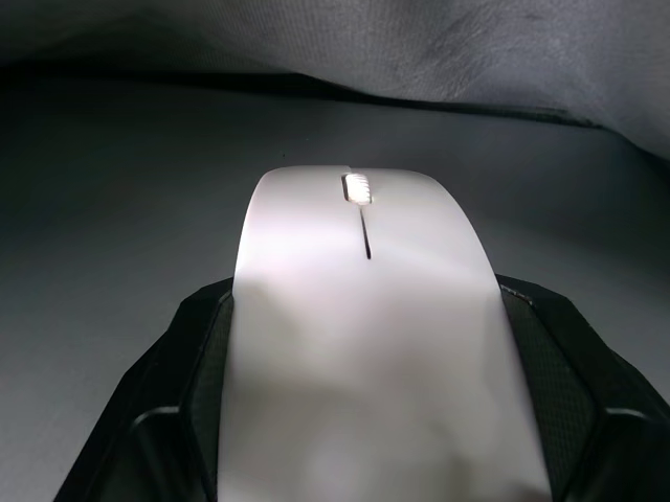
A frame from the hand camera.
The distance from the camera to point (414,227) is 0.097 m.
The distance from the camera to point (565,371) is 0.065 m.
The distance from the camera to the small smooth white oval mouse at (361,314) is 0.081 m.
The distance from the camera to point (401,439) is 0.069 m.
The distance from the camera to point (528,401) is 0.074 m.
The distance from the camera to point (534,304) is 0.078 m.
